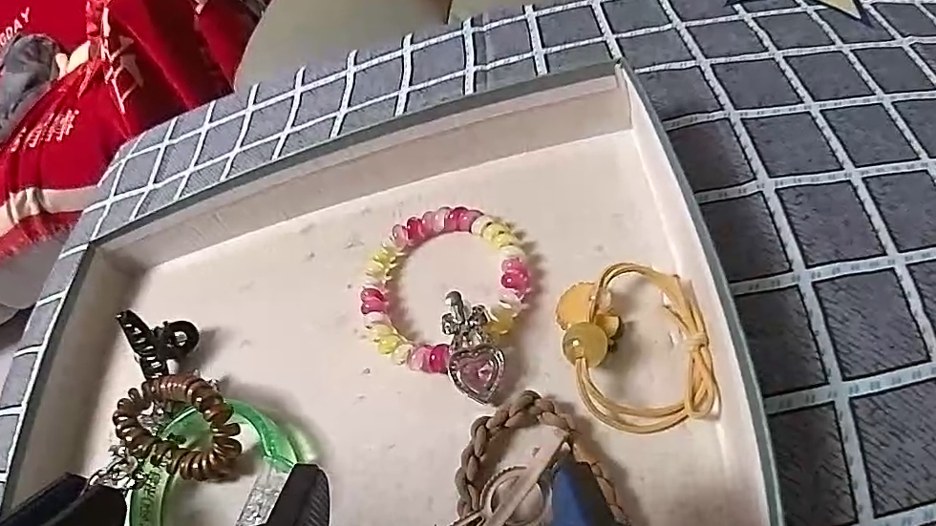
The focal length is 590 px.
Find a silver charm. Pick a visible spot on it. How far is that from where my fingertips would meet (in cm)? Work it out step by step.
Where the fingertips would meet: pixel (442, 494), depth ≈ 12.9 cm
Silver charm: pixel (478, 363), depth ≈ 18.8 cm
Forward = object depth − fingertip depth = 18.8 − 12.9 = 5.9 cm
Right of the fingertips ≈ 1.2 cm
Down from the fingertips ≈ -2.7 cm
Straight-line distance = √(forward² + right² + down²) = √(5.9² + 1.2² + (-2.7)²) = 6.6 cm
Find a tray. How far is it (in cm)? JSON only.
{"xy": [260, 260], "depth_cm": 27.0}
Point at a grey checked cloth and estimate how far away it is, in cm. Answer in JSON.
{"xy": [923, 212], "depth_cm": 16.1}
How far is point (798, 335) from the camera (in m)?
0.16
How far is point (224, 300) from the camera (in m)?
0.27
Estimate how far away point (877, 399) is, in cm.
14.1
